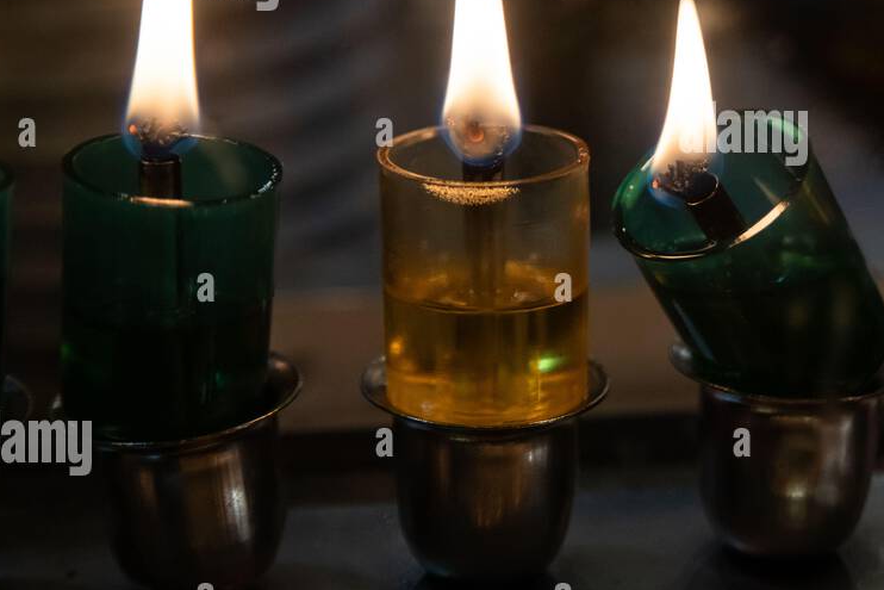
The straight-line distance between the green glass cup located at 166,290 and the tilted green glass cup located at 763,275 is 10 centimetres.
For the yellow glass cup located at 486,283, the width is 3 centimetres.
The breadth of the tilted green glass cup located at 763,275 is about 3 centimetres.
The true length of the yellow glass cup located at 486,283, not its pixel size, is 5 centimetres.
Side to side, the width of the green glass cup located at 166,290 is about 3 centimetres.
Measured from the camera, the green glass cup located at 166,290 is 49 centimetres away.
